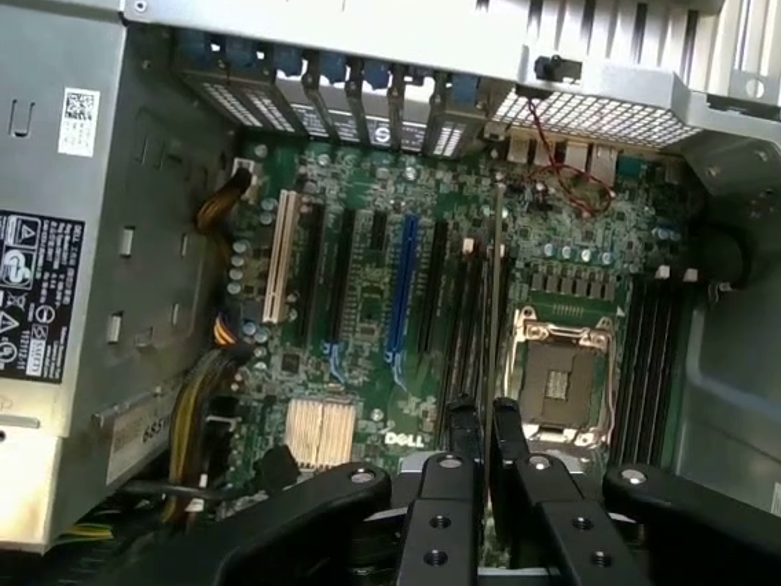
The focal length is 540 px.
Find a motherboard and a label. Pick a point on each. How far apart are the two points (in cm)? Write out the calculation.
Motherboard: at (358, 193), depth ≈ 36.5 cm
Label: at (35, 295), depth ≈ 20.7 cm
Offset across the image ≈ 11.8 cm
Depth offset = 36.5 − 20.7 = 15.8 cm
Distance = √(offset across the image² + depth offset²) = √(11.8² + 15.8²) = 19.7 cm
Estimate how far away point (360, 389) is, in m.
0.365
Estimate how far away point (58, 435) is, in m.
0.209
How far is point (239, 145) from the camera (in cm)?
35.8
